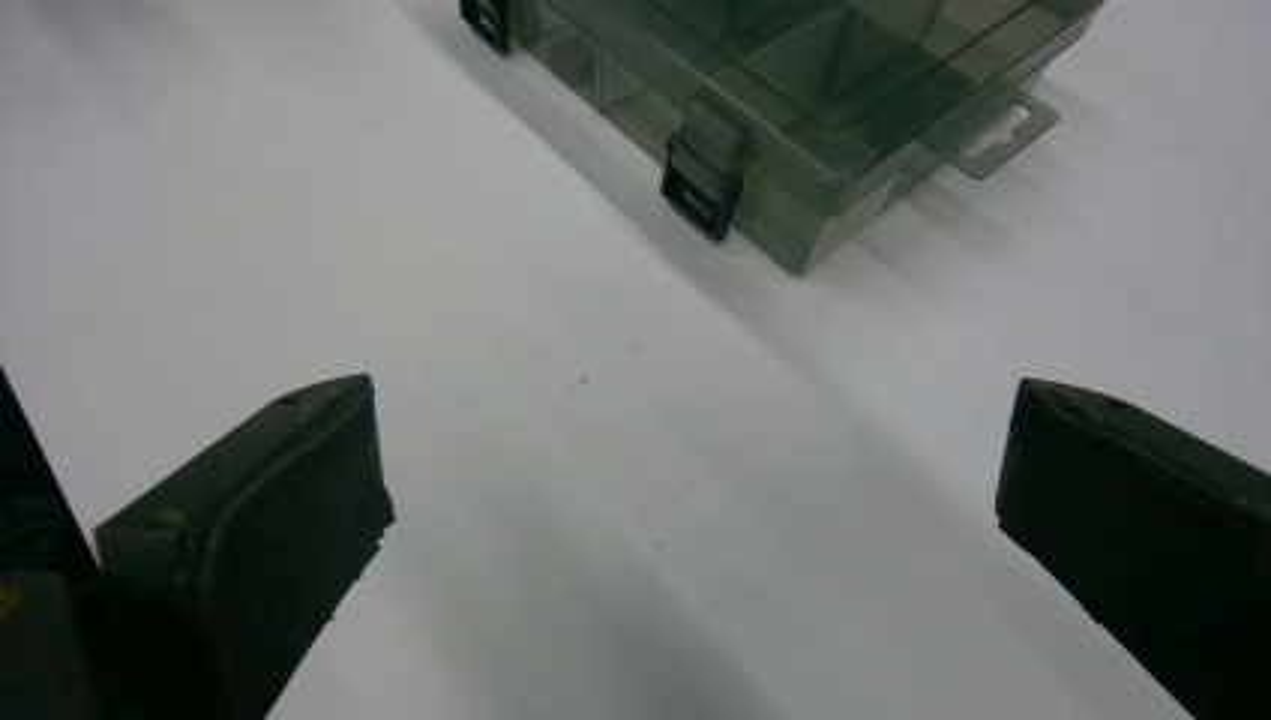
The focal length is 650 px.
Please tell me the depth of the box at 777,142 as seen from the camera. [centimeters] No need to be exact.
17 centimeters

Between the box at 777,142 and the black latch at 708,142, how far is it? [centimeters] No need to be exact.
2 centimeters

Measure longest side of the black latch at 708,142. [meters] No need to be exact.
0.04 meters

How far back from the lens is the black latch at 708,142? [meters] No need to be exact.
0.18 meters

